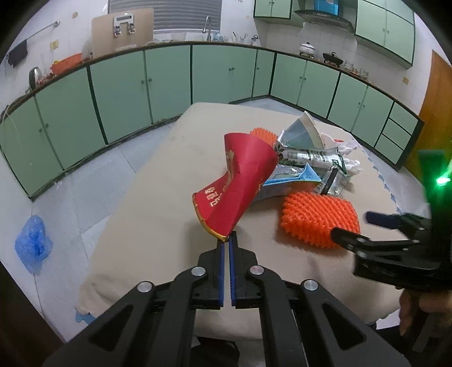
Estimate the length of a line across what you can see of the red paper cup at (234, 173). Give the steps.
Real size ≈ 7.6 cm
Edge pixels: (203, 222), (259, 137)
Size in the image = √((259 − 203)² + (222 − 137)²) = 102 px
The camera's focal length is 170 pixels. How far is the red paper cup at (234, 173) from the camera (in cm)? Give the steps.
Depth = focal length × real size / size in the image = 170 × 7.6 / 102 = 12.7 cm
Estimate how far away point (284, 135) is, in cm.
29.4
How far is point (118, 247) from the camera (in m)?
0.186
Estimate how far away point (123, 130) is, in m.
1.183
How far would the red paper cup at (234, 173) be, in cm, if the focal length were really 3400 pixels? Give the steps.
Depth = focal length × real size / size in the image = 3400 × 7.6 / 102 = 253.3 cm
